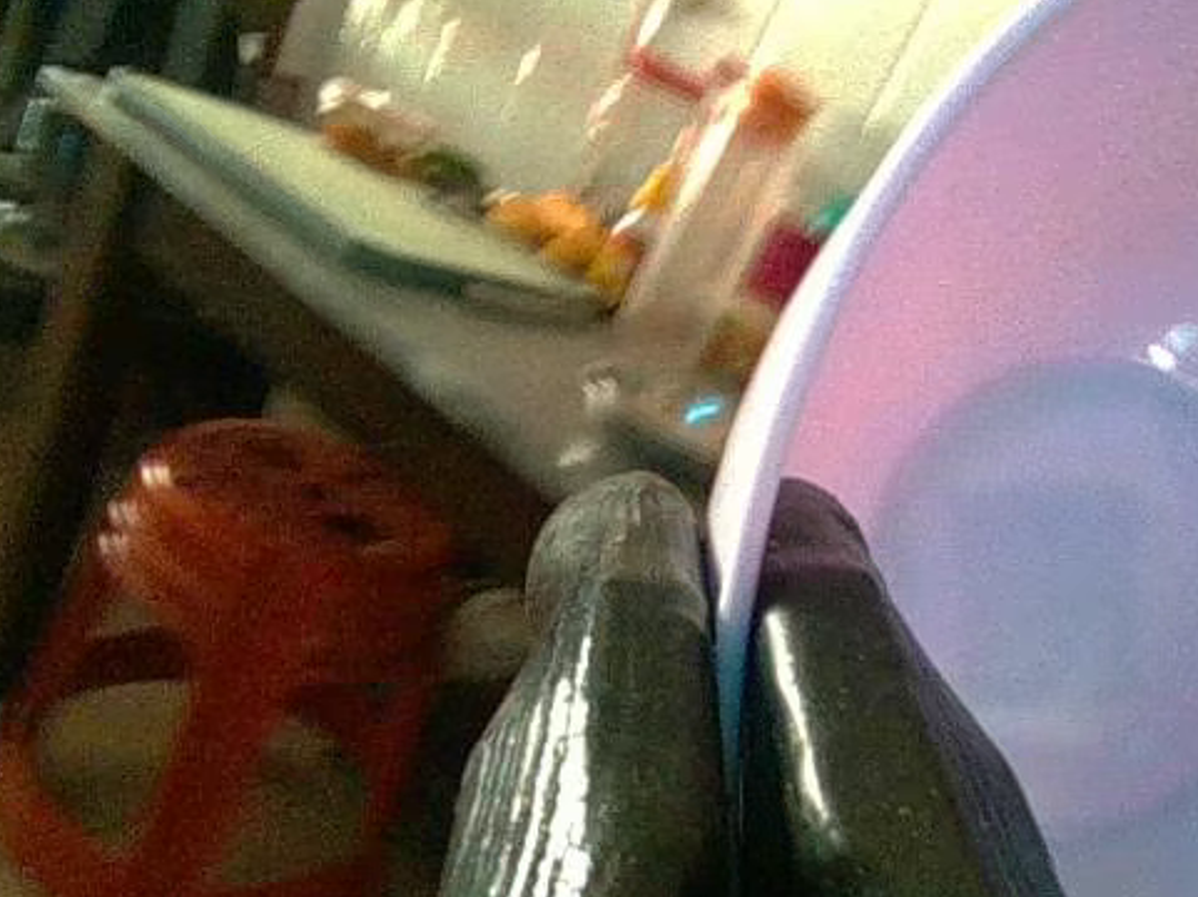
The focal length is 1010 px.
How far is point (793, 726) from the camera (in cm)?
6.4
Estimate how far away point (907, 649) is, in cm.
6.9
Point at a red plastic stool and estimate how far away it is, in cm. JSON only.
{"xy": [285, 564], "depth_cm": 84.0}
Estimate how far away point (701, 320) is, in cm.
87.6
